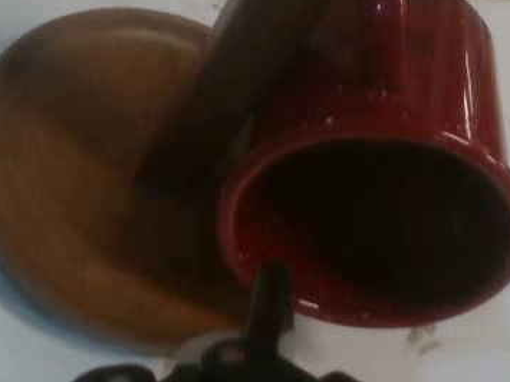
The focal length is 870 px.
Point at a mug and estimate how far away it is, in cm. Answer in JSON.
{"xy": [436, 117], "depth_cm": 24.3}
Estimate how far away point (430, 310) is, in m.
0.292
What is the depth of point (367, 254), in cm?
31.4
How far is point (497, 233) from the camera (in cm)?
27.1
